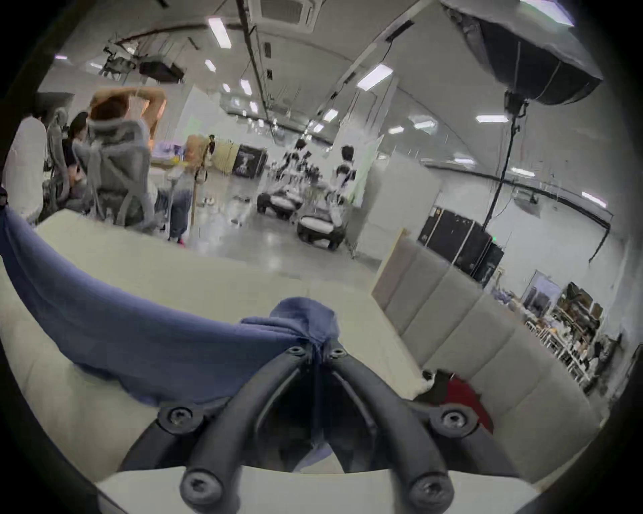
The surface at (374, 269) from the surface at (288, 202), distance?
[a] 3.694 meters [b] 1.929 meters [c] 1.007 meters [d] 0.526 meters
b
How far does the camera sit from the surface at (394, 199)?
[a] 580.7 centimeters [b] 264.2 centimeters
b
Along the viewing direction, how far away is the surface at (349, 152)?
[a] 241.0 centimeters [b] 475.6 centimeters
a
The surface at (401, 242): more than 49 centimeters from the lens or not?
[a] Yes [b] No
a
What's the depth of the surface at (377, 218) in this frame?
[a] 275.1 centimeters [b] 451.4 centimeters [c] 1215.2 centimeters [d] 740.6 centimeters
a
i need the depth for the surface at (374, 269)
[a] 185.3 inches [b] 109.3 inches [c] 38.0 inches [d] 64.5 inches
b
